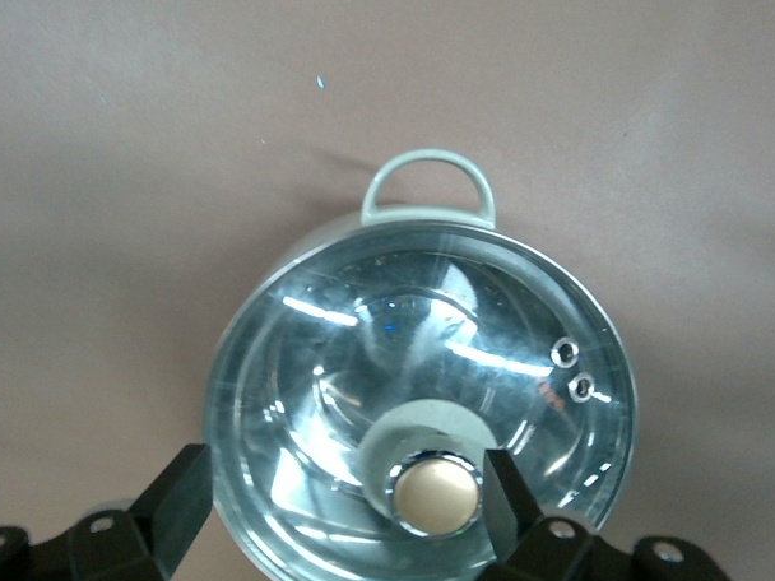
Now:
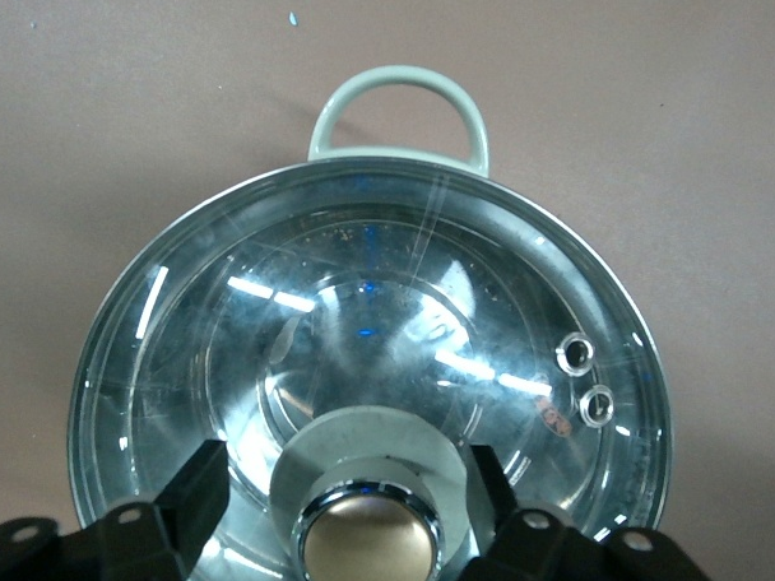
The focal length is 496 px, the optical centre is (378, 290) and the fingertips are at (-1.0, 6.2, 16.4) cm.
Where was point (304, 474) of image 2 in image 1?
[380, 450]
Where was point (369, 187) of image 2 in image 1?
[407, 240]
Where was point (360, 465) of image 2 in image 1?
[422, 440]
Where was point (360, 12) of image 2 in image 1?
[375, 73]
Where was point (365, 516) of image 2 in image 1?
[430, 473]
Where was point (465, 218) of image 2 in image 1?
[480, 256]
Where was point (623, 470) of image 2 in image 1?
[604, 431]
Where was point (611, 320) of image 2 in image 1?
[590, 327]
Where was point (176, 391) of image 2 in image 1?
[256, 400]
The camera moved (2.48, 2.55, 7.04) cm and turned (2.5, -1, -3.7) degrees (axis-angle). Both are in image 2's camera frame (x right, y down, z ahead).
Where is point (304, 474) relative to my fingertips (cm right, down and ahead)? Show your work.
Same point in image 1: (380, 450)
Lens distortion: small
Without the rotation = (380, 450) rotated by (-2.5, 1, 3.7) degrees = (378, 474)
Parallax in x = 378 - 304 = 74 px
Pixels from centre = 378 - 378 = 0 px
Depth = (focal length * move right - pixels from centre * move ahead) / parallax = (496 * 2.48 - 0 * 7.04) / 74 = (1230.08 - 0) / 74 = 1230.08 / 74 = 16.6 cm
Right of the camera = (x - centre x) * depth / focal length = (304 - 378) * 16.6 / 496 = -2.5 cm
Down from the camera = (y - centre y) * depth / focal length = (474 - 290) * 16.6 / 496 = 6.2 cm
Offset = (right, down, depth) - fingertips = (-2.5, 6.2, 16.6) - (-1.0, 6.2, 16.4) = (-1.5, 0.0, 0.2) cm
Between the fingers? yes
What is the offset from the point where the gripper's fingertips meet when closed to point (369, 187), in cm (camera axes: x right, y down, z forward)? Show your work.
Same point in image 1: (407, 240)
Lens distortion: small
Without the rotation = (407, 240) rotated by (-2.5, 1, 3.7) degrees = (418, 264)
Parallax in y = 264 - 187 = 77 px
Pixels from centre = 264 - 290 = -26 px
Depth = (focal length * move down - pixels from centre * move ahead) / parallax = (496 * 2.55 - (-26) * 7.04) / 77 = (1264.8 - (-183.04)) / 77 = 1447.84 / 77 = 18.8 cm
Right of the camera = (x - centre x) * depth / focal length = (369 - 378) * 18.8 / 496 = -0.3 cm
Down from the camera = (y - centre y) * depth / focal length = (187 - 290) * 18.8 / 496 = -3.9 cm
Offset = (right, down, depth) - fingertips = (-0.3, -3.9, 18.8) - (-1.0, 6.2, 16.4) = (0.7, -10.1, 2.4) cm
Between the fingers? no
